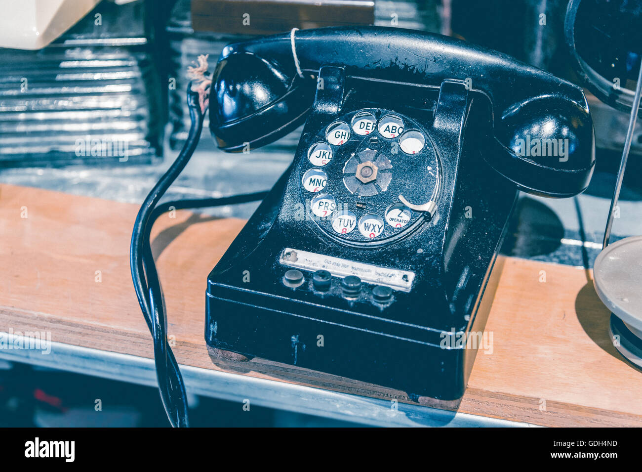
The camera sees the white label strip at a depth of 47.6 centimetres.
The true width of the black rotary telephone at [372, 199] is 20.6 centimetres.
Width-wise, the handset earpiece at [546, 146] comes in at 5.9 centimetres.
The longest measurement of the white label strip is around 7.0 centimetres.
